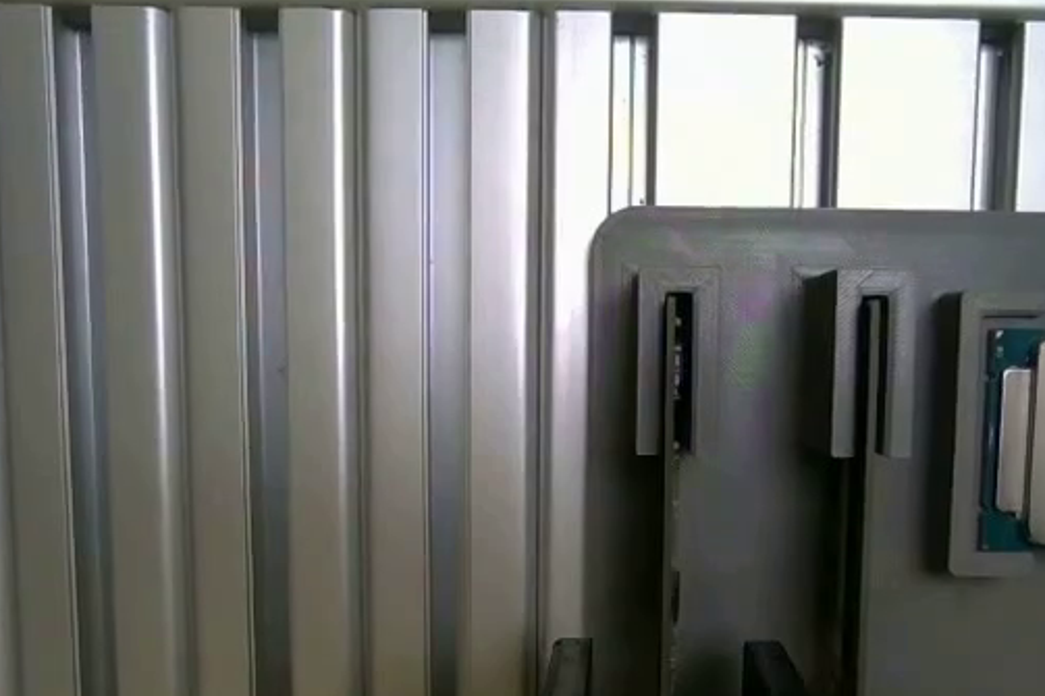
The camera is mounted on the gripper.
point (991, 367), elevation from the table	1.8 centimeters.
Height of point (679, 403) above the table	2.4 centimeters.
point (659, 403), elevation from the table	2.7 centimeters.
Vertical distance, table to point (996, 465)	1.9 centimeters.
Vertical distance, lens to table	18.0 centimeters.
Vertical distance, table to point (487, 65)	0.0 centimeters.
